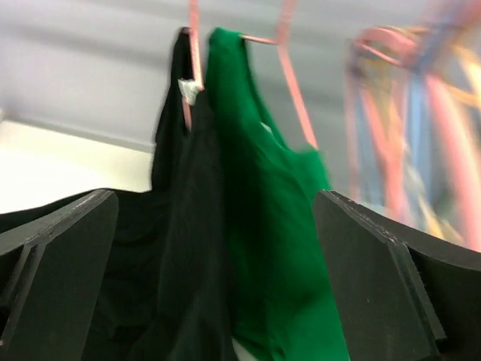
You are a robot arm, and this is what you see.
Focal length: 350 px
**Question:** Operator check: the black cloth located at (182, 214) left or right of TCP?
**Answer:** left

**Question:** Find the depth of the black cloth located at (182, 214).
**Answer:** 304 mm

